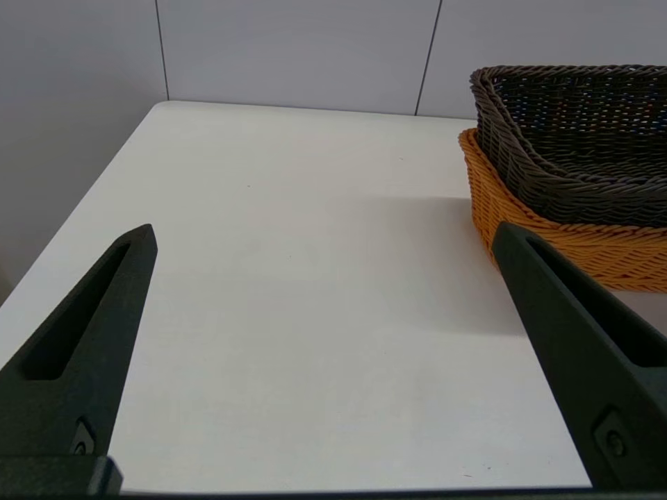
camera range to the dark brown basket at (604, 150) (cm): 53.4
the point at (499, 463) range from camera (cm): 29.4
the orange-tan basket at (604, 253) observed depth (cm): 37.2
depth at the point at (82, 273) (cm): 37.1
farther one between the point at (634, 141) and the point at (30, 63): point at (30, 63)
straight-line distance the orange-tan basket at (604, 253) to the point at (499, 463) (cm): 18.9
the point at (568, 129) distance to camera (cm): 51.8
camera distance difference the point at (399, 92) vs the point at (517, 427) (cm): 39.3
